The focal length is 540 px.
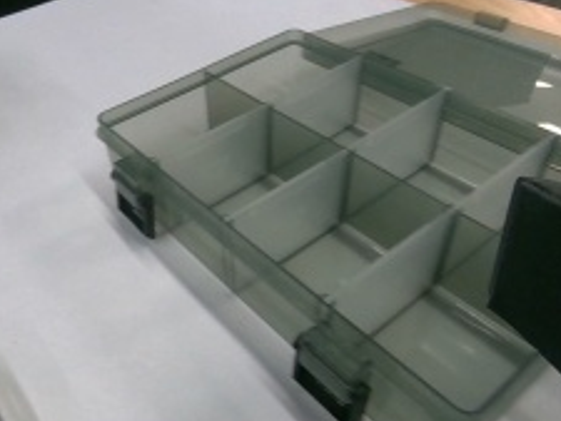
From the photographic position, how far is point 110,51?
0.386 metres

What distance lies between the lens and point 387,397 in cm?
16.0

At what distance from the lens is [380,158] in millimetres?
247

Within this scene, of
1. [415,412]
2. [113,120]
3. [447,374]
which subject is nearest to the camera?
[415,412]

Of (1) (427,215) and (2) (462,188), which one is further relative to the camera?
(2) (462,188)

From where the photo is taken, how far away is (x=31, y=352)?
0.198m

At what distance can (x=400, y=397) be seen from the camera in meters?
0.155

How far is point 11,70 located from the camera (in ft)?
1.198

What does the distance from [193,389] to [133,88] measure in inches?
8.71

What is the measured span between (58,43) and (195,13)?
0.112 m

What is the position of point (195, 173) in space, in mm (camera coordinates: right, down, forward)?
(-38, -17, 239)

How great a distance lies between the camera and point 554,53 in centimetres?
36.0

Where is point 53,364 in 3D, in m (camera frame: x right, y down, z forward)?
(-0.085, 0.059, 0.194)

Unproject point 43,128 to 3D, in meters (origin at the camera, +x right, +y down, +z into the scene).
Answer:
(-0.144, -0.050, 0.311)

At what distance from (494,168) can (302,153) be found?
0.282ft

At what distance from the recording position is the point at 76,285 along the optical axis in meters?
0.222

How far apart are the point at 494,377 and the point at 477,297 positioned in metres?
0.029

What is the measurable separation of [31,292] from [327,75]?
17.2 cm

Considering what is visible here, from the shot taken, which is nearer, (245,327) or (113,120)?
(245,327)

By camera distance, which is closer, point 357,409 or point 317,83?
point 357,409

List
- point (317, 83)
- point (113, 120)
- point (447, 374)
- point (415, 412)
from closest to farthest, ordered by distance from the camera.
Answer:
point (415, 412) → point (447, 374) → point (113, 120) → point (317, 83)

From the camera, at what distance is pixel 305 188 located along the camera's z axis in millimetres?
216

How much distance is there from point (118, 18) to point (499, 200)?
0.333m
